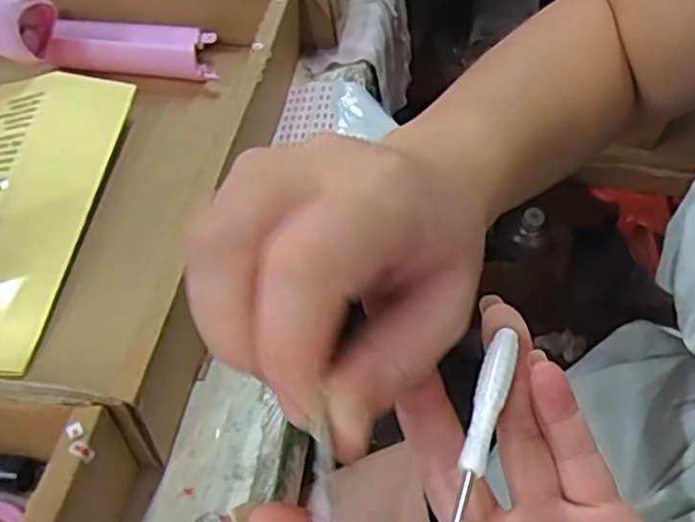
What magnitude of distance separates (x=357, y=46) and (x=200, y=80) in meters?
0.123

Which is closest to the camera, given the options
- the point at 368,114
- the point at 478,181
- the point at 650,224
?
the point at 478,181

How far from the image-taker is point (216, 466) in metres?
0.311

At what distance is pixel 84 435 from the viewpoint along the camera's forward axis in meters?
0.260

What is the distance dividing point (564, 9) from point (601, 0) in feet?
0.065

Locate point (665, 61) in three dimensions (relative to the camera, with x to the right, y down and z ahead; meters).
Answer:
(0.140, -0.088, 0.302)

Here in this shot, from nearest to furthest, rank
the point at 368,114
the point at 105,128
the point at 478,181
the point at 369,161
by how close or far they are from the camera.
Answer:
1. the point at 369,161
2. the point at 478,181
3. the point at 105,128
4. the point at 368,114

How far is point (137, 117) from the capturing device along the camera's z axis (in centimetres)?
46.4

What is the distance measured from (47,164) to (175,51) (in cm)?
13.3

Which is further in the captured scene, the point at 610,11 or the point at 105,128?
the point at 105,128

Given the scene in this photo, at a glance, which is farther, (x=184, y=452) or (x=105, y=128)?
(x=105, y=128)

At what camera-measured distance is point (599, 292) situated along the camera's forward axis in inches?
47.47

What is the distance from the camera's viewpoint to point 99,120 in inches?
17.24

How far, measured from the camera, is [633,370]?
343 mm

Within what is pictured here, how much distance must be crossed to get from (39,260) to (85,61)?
0.605ft

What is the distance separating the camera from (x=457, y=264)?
190mm

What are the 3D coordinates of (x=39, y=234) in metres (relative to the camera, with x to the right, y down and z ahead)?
(-0.167, -0.014, 0.390)

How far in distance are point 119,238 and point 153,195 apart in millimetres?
38

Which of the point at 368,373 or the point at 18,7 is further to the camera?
the point at 18,7

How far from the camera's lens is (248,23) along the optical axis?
53.2cm

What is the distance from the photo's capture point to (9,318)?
35.6 cm

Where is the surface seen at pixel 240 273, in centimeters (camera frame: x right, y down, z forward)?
(-2.4, 0.3, 15.8)
